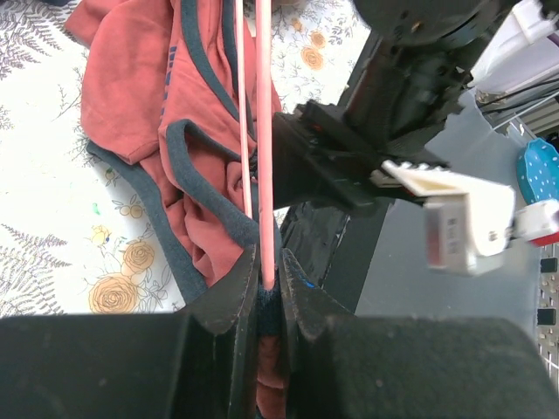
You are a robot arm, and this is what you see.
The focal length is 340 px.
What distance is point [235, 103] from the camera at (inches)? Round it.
13
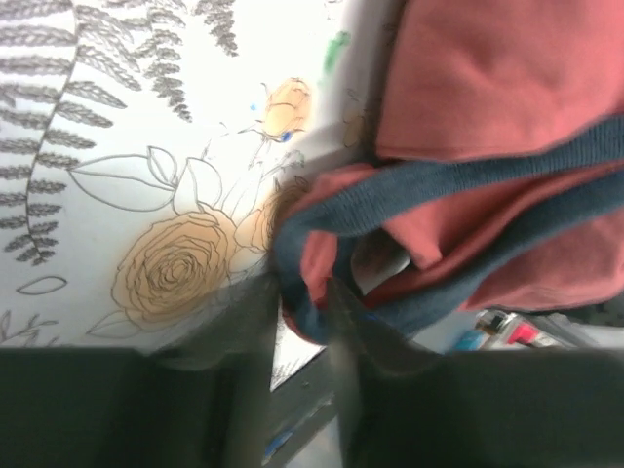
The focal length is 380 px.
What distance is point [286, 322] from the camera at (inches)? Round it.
6
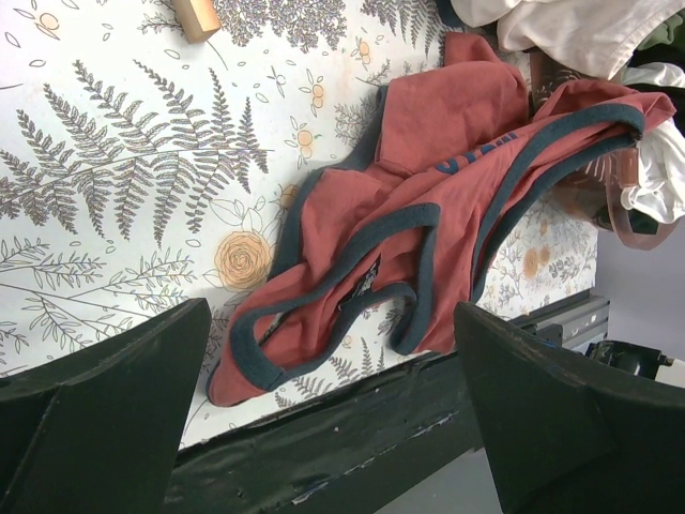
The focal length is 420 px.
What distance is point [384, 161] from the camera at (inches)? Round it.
12
